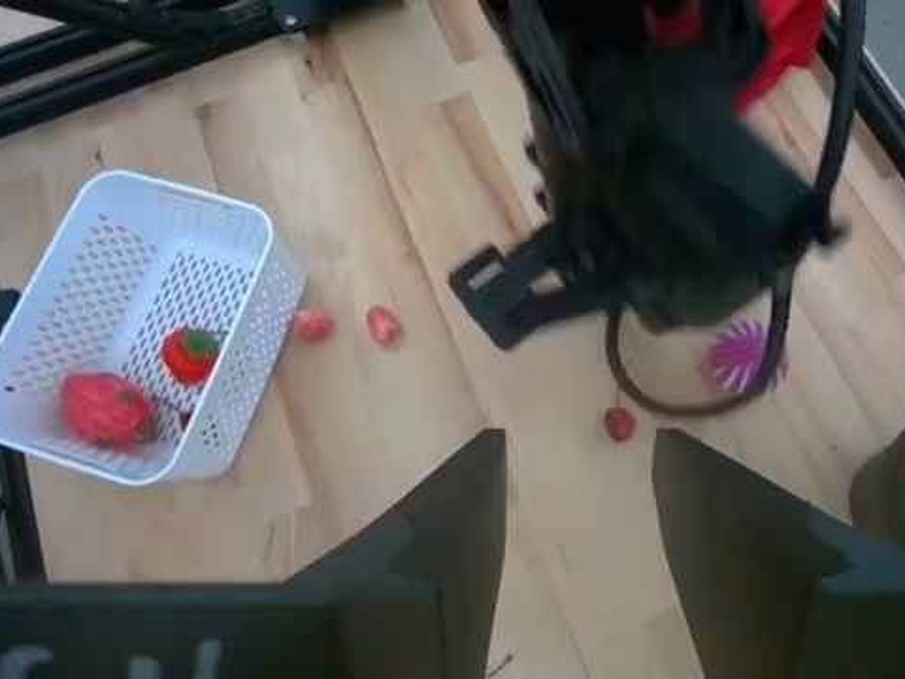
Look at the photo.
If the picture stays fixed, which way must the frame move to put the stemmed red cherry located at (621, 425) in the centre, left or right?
Right
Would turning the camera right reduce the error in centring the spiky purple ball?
Yes
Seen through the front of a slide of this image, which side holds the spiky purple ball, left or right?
Right
